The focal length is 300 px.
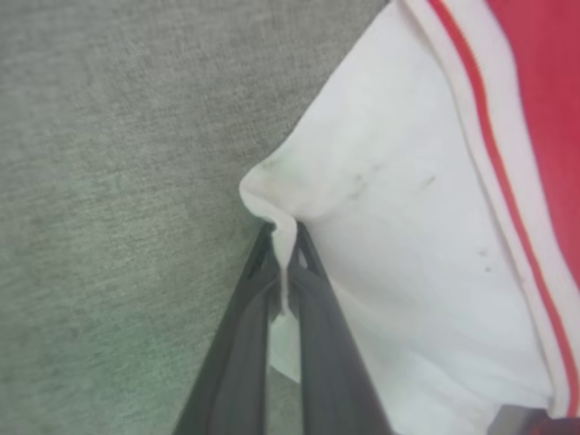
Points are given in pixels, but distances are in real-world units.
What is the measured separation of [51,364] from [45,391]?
1.0 centimetres

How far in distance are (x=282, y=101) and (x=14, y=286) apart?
9.5 centimetres

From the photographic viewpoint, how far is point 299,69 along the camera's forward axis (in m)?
0.085

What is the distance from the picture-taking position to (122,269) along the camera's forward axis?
8.9 cm

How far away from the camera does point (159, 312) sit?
9.2 cm

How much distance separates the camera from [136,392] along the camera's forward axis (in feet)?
0.314

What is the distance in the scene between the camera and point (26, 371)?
9.1 cm

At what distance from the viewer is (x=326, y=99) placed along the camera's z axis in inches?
3.50

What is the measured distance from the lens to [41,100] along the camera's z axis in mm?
79

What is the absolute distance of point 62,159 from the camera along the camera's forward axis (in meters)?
0.082

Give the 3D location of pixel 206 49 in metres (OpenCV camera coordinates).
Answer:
(-0.024, -0.047, 0.082)

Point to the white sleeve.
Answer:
[397,211]

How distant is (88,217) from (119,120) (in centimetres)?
2.9

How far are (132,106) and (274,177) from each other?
1.75 inches

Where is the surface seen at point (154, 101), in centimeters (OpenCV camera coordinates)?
(-3.8, -3.2, 8.2)
